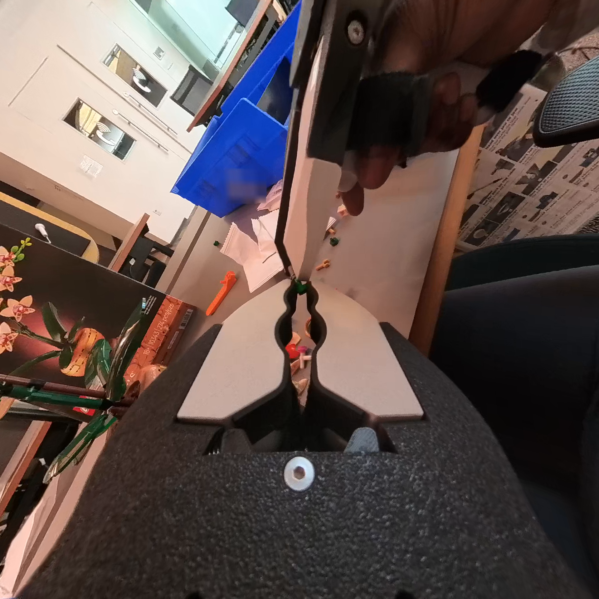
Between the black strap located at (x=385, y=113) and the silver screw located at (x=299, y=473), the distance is 11.9 centimeters.
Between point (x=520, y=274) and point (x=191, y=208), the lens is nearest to point (x=520, y=274).
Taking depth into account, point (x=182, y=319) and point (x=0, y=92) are 519.8 centimeters apart.
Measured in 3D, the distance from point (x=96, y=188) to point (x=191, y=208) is 138.7 centimeters.
